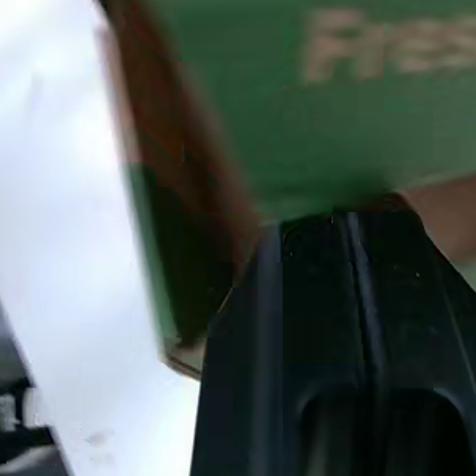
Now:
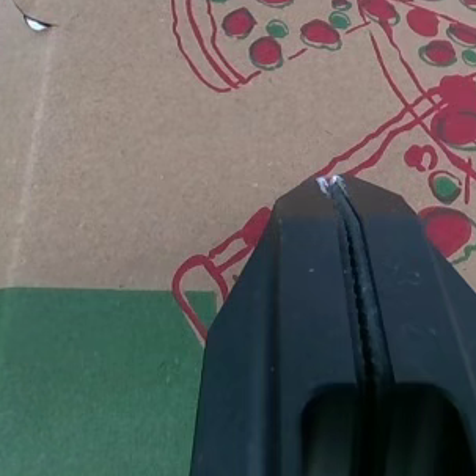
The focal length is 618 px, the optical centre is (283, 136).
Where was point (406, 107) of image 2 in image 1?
out of view
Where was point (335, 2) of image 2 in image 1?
out of view
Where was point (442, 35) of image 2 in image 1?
out of view
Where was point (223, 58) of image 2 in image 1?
out of view
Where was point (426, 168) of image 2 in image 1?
out of view
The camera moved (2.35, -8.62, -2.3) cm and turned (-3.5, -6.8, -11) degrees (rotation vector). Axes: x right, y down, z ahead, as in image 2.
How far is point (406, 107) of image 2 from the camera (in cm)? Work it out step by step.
Match in image 1: out of view, so can't triangulate
Estimated depth ≈ 12.3 cm
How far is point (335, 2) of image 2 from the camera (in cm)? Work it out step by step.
Match in image 1: out of view, so can't triangulate
Estimated depth ≈ 13.5 cm
